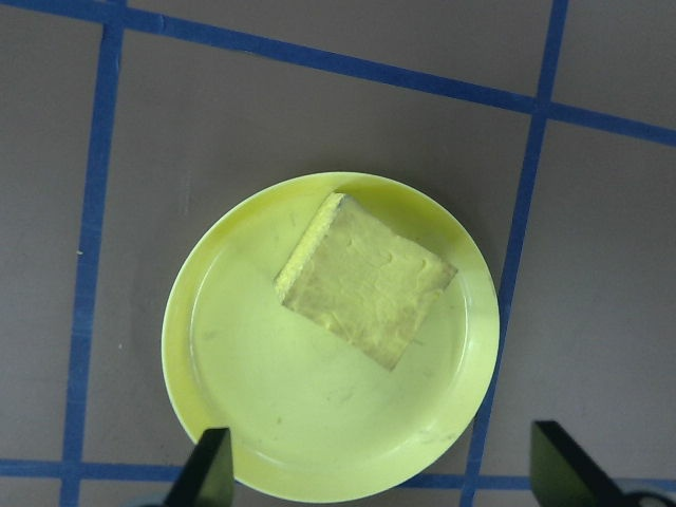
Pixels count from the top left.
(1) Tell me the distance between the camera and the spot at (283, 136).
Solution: ~260 mm
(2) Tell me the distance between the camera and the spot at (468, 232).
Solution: ~289 mm
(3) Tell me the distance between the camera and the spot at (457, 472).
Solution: ~313 mm
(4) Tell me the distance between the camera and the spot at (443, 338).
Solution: ~293 mm
